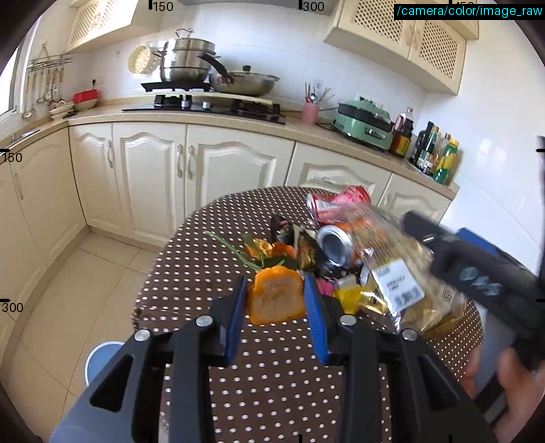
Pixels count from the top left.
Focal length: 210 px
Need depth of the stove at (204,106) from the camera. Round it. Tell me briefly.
72cm or so.
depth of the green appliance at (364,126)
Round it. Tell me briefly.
It's 75cm away.
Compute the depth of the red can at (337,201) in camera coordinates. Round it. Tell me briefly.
34cm, roughly.
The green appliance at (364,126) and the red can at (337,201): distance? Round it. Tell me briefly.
Around 63cm, point to point.
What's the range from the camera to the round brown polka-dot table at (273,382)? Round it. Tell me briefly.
Depth: 15cm.
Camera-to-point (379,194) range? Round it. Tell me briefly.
Estimated at 79cm.
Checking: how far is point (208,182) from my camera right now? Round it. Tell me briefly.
Depth: 81cm.
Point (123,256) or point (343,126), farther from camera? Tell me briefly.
Point (123,256) sits farther back.
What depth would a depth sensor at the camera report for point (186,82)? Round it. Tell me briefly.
Its depth is about 76cm.
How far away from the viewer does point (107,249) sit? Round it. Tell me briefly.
It's 101cm away.
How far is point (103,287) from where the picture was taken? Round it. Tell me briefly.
Depth: 81cm.
